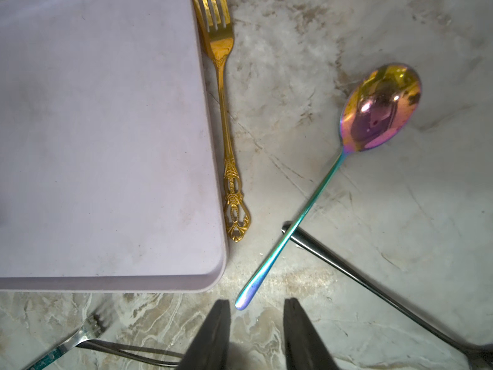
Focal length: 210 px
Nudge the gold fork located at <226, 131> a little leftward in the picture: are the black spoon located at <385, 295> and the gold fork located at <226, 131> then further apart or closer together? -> Further apart
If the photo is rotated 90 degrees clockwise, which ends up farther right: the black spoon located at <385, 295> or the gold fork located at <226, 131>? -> The gold fork
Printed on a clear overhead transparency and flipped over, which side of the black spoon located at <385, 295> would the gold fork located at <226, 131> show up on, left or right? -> Right
